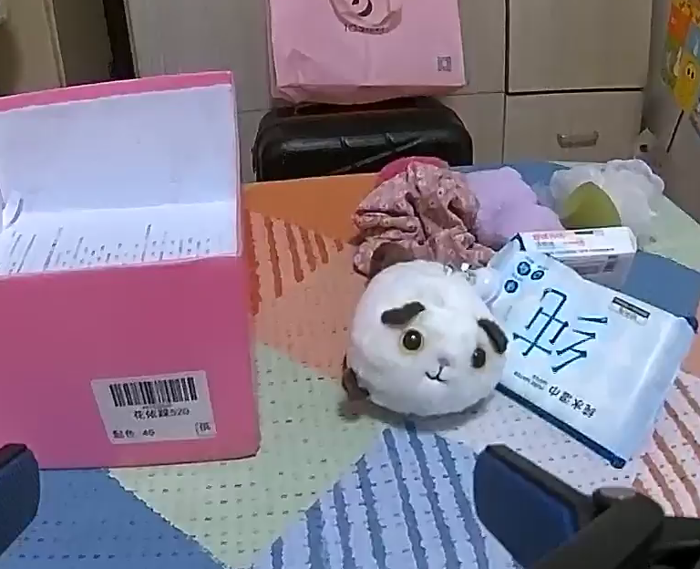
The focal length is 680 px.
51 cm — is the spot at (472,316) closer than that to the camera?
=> Yes
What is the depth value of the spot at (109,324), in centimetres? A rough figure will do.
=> Around 26 cm
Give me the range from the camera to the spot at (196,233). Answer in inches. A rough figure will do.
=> Around 19 in
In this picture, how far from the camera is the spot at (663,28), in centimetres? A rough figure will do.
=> Around 123 cm
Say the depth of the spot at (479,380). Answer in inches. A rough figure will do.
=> Around 11 in
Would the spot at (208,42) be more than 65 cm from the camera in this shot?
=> Yes
